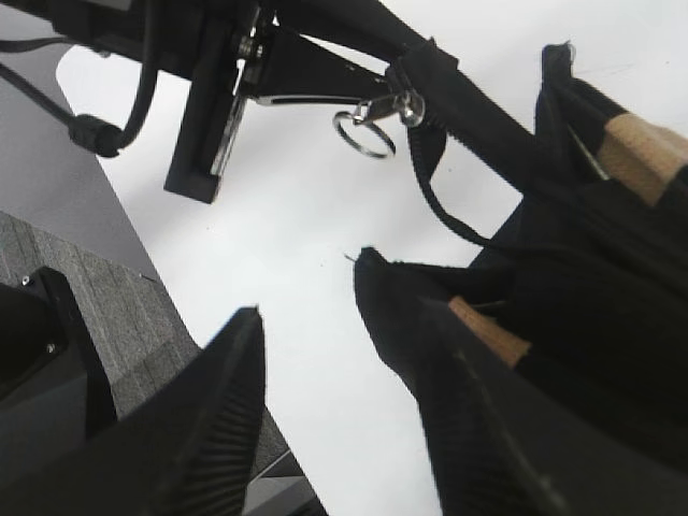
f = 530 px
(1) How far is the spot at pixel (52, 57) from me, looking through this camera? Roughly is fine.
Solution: 61 centimeters
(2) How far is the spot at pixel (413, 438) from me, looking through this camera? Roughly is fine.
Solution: 33 centimeters
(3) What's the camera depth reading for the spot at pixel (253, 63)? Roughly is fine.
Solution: 19 centimeters
